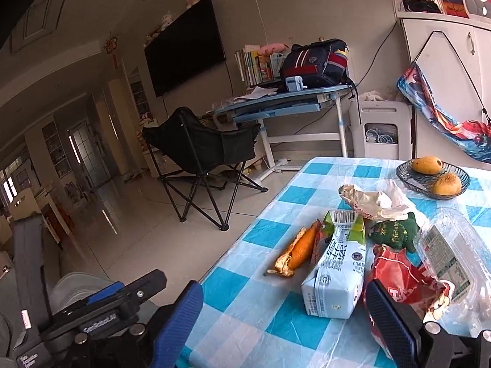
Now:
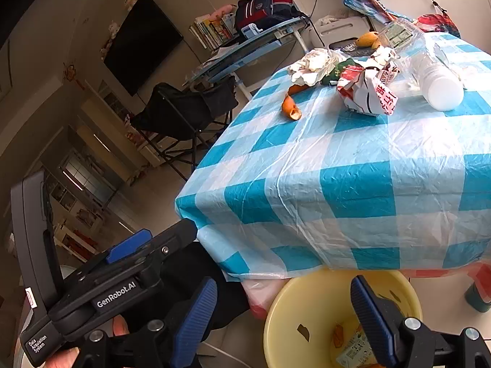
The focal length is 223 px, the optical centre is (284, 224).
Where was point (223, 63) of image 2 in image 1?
[255, 107]
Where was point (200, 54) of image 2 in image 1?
[235, 84]
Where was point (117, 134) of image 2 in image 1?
[130, 126]
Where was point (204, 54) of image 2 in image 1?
[239, 86]
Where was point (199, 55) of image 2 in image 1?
[234, 85]
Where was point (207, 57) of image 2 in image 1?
[241, 91]
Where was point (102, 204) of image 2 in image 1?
[93, 185]
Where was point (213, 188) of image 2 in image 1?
[215, 362]
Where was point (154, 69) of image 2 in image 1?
[187, 80]
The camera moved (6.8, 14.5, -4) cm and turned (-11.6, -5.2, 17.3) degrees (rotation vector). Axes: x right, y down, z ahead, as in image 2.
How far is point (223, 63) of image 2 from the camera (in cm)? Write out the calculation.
Match in image 1: (255, 107)
Lens distortion: too large to triangulate
Depth ~ 107.2 cm
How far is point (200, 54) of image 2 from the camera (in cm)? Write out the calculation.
Match in image 1: (235, 84)
Lens distortion: too large to triangulate
Depth ~ 139.3 cm
